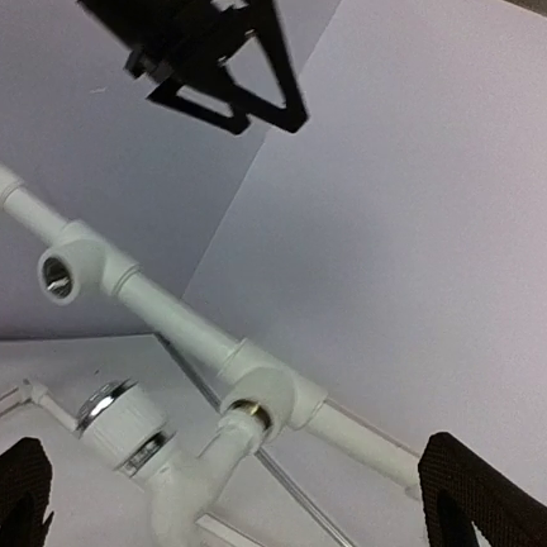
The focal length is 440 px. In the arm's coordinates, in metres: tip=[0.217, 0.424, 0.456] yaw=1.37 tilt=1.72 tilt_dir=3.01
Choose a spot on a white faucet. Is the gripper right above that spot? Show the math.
White faucet: pixel (138, 440)
Going straight down, the gripper lands: below the picture
Offset right in the picture ≈ -0.016 m
Offset up in the picture ≈ 0.059 m
Picture right, in the arm's axes = (cos(yaw), sin(yaw)) = (cos(1.37), sin(1.37)) = (0.199, 0.980)
Picture up, in the arm's axes = (-sin(yaw), cos(yaw)) = (-0.980, 0.199)
Move = offset right × picture right + offset up × picture up = -0.016 × (0.199, 0.980) + 0.059 × (-0.980, 0.199) = (-0.061, -0.004) m
Goal = tip + move = (0.217, 0.424) + (-0.061, -0.004) = (0.156, 0.420) m
Length of the move = √((-0.061)² + (-0.004)²) = 0.061 m
Lined up (within 0.02 m)? 0.061 ≥ 0.02, so no
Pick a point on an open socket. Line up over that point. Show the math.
Open socket: pixel (60, 275)
Going straight down, the gripper lands: below the picture
Offset right in the picture ≈ -0.095 m
Offset up in the picture ≈ 0.178 m
Picture right, in the arm's axes = (cos(yaw), sin(yaw)) = (cos(1.37), sin(1.37)) = (0.199, 0.980)
Picture up, in the arm's axes = (-sin(yaw), cos(yaw)) = (-0.980, 0.199)
Move = offset right × picture right + offset up × picture up = -0.095 × (0.199, 0.980) + 0.178 × (-0.980, 0.199) = (-0.193, -0.058) m
Goal = tip + move = (0.217, 0.424) + (-0.193, -0.058) = (0.024, 0.366) m
Length of the move = √((-0.193)² + (-0.058)²) = 0.202 m
Lined up before the move (within 0.02 m)? 0.202 ≥ 0.02, so no
